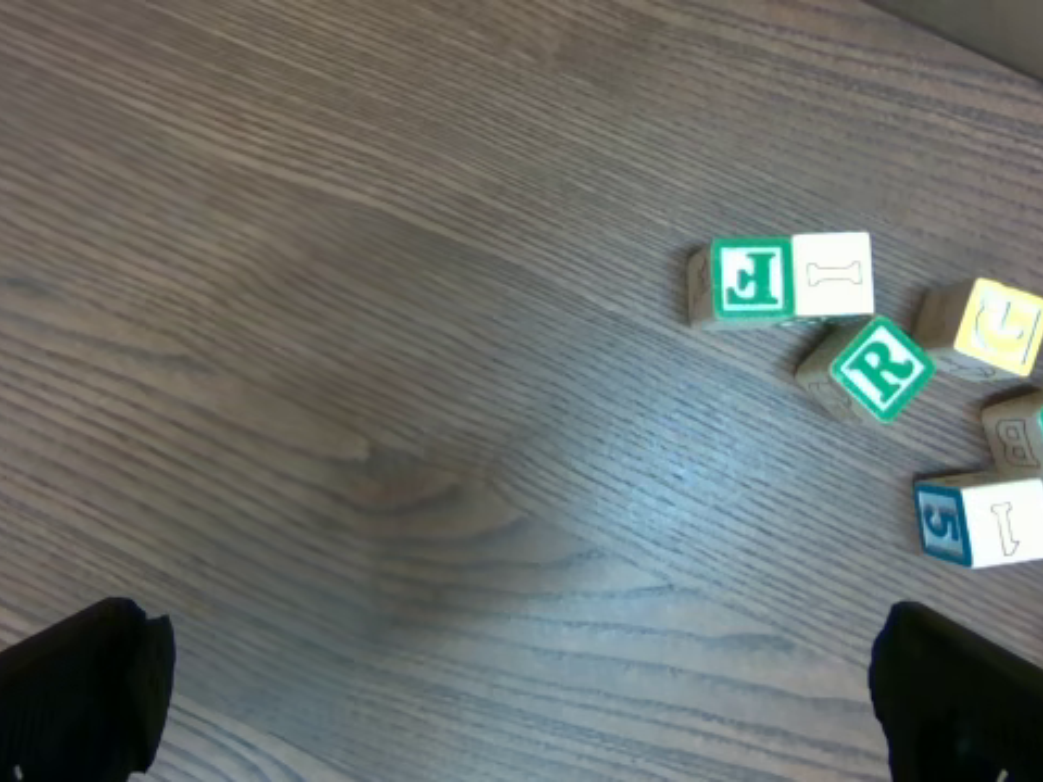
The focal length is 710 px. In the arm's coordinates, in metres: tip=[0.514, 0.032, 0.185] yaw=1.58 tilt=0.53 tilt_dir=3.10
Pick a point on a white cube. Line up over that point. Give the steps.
White cube: pixel (983, 509)
Where the gripper would land: (477, 511)
Offset right in the image ≈ 0.184 m
Offset up in the image ≈ 0.004 m
Image right, in the arm's axes = (cos(yaw), sin(yaw)) = (cos(1.58), sin(1.58)) = (-0.009, 1.000)
Image up, in the arm's axes = (-sin(yaw), cos(yaw)) = (-1.000, -0.009)
Move = offset right * image right + offset up * image up = 0.184 * (-0.009, 1.000) + 0.004 * (-1.000, -0.009) = (-0.006, 0.184) m
Target = tip + move = (0.514, 0.032) + (-0.006, 0.184) = (0.508, 0.216) m
Length of the move = sqrt((-0.006)^2 + 0.184^2) = 0.184 m
Lined up before moving (within 0.02 m)? 0.184 >= 0.02, so no
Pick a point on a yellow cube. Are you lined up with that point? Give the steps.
Yellow cube: pixel (983, 322)
Where the gripper would land: (477, 511)
Offset right in the image ≈ 0.186 m
Offset up in the image ≈ 0.072 m
Image right, in the arm's axes = (cos(yaw), sin(yaw)) = (cos(1.58), sin(1.58)) = (-0.009, 1.000)
Image up, in the arm's axes = (-sin(yaw), cos(yaw)) = (-1.000, -0.009)
Move = offset right * image right + offset up * image up = 0.186 * (-0.009, 1.000) + 0.072 * (-1.000, -0.009) = (-0.074, 0.185) m
Target = tip + move = (0.514, 0.032) + (-0.074, 0.185) = (0.440, 0.217) m
Length of the move = sqrt((-0.074)^2 + 0.185^2) = 0.199 m
Lined up (within 0.02 m)? 0.199 >= 0.02, so no
